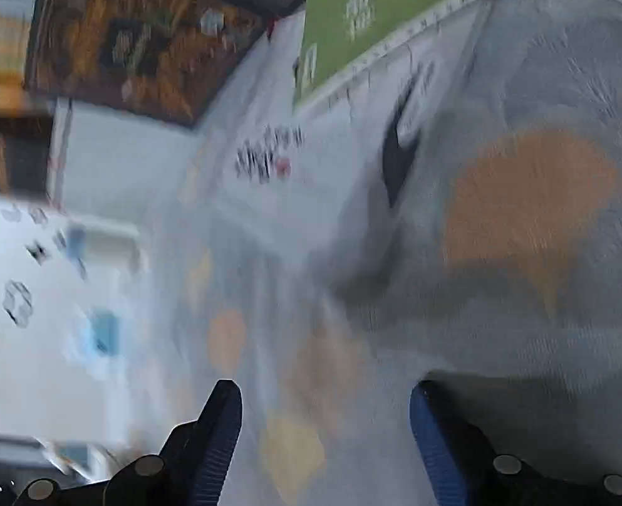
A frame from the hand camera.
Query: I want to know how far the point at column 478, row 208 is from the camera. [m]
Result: 0.110 m.
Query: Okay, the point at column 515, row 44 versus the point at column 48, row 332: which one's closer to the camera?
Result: The point at column 515, row 44.
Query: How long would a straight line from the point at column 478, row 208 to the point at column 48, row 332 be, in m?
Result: 1.846 m.
